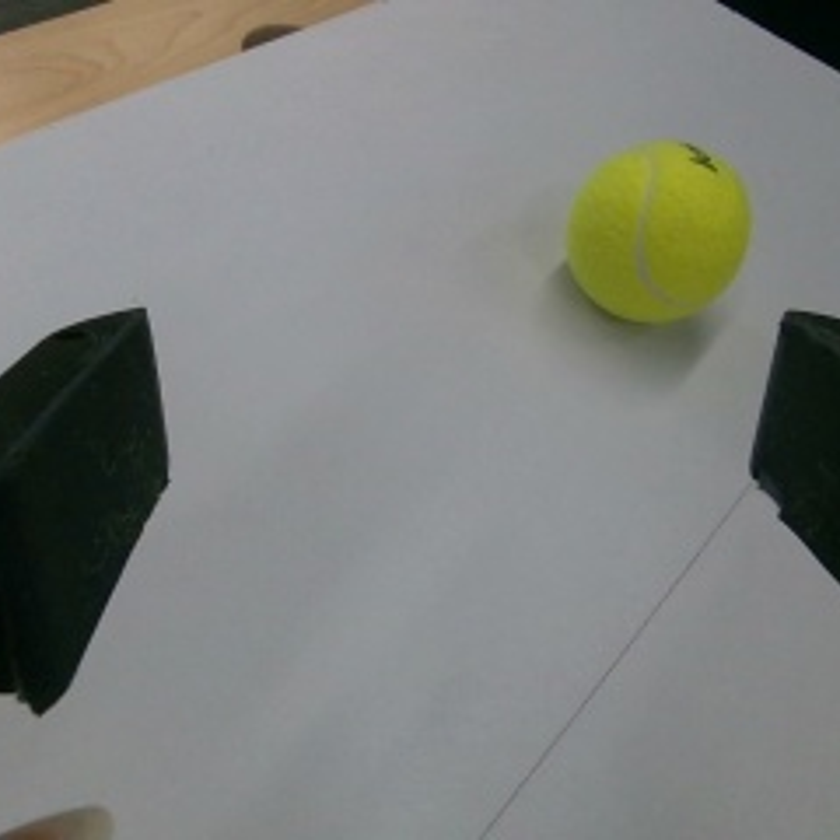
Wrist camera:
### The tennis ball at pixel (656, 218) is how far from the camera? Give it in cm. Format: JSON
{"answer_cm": 25.9}

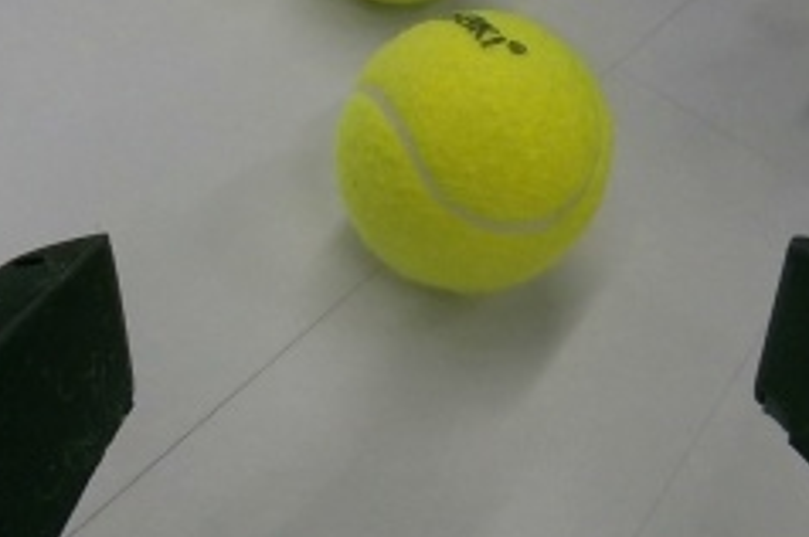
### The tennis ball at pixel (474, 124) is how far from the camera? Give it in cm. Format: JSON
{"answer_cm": 14.9}

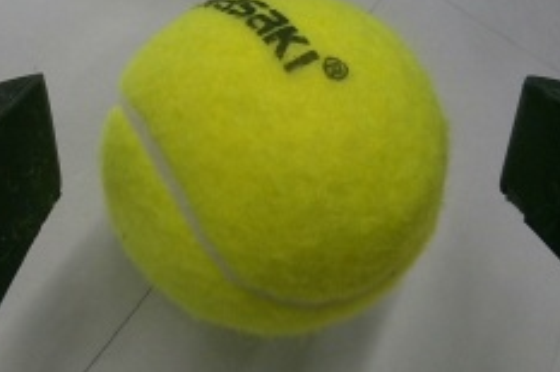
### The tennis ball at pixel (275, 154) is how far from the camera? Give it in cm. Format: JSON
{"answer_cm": 7.3}

